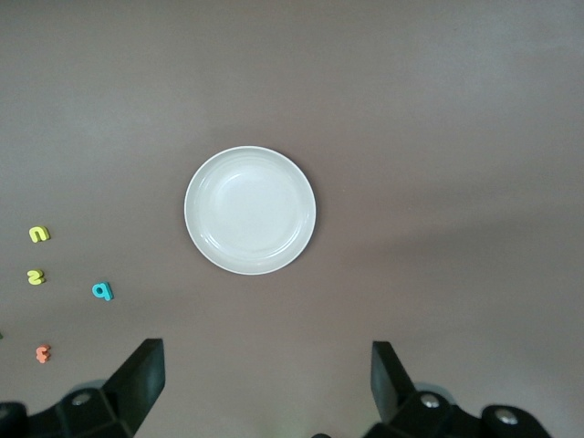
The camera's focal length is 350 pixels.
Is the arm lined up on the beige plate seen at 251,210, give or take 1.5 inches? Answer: no
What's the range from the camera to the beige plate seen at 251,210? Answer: The beige plate seen at 251,210 sits about 21.8 inches away.
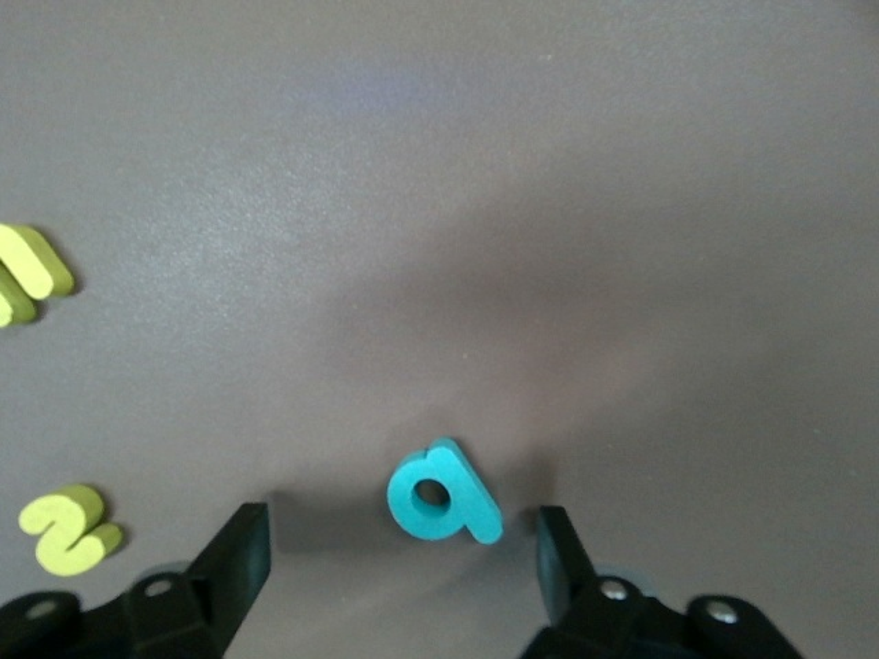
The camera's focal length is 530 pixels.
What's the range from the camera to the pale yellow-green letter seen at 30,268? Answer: The pale yellow-green letter seen at 30,268 sits about 5.5 inches away.
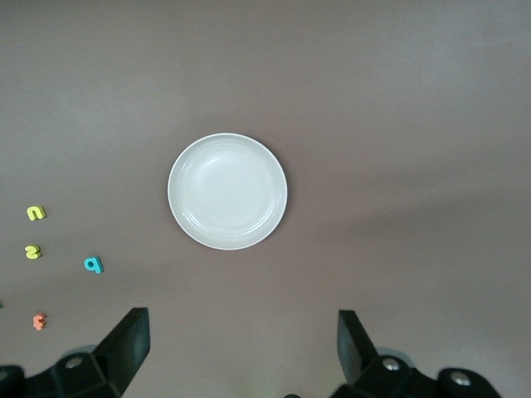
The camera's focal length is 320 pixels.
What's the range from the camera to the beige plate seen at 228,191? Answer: The beige plate seen at 228,191 sits about 21.8 inches away.
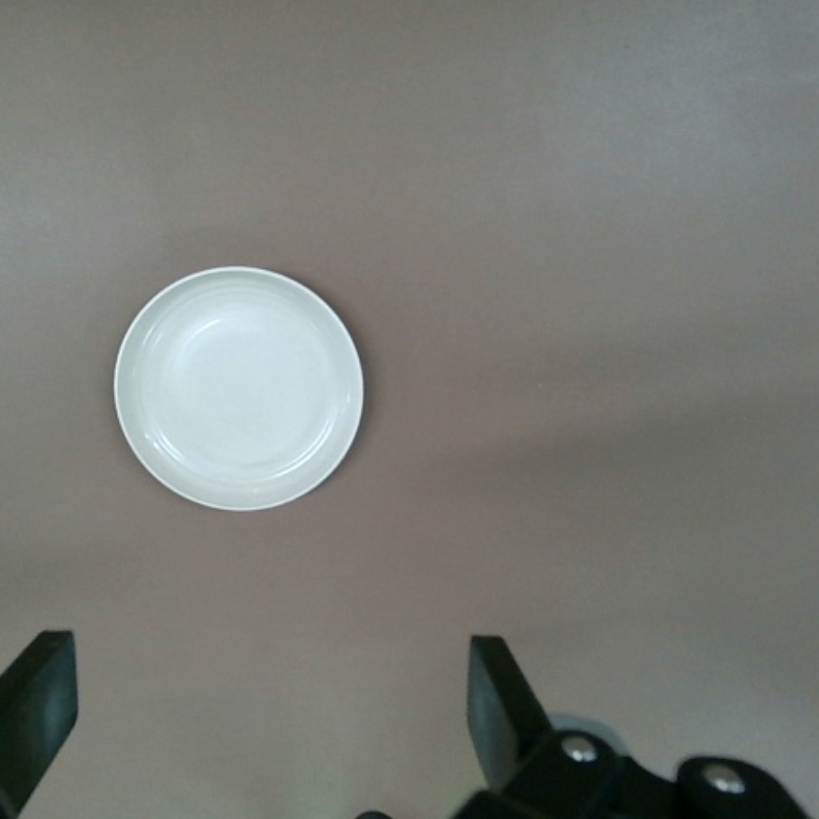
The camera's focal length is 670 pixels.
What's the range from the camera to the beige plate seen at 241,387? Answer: The beige plate seen at 241,387 sits about 21.8 inches away.
